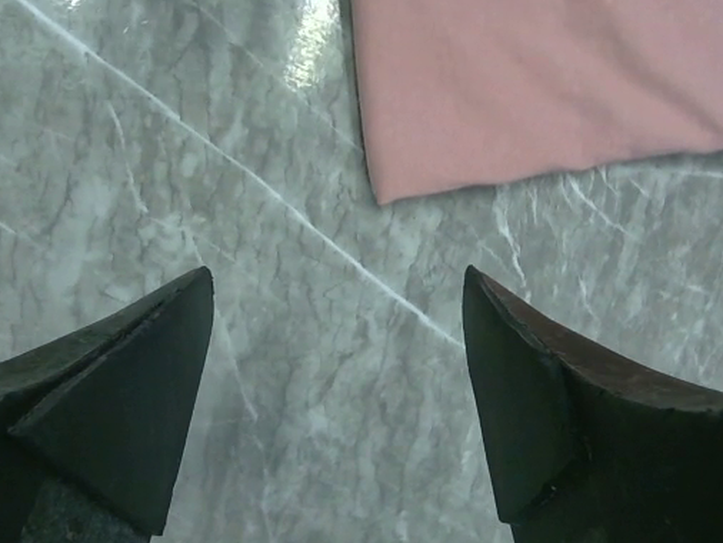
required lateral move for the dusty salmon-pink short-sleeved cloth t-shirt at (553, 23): right
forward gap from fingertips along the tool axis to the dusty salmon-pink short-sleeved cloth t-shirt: 0.146 m
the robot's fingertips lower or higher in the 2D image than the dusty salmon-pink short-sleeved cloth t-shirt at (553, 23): lower
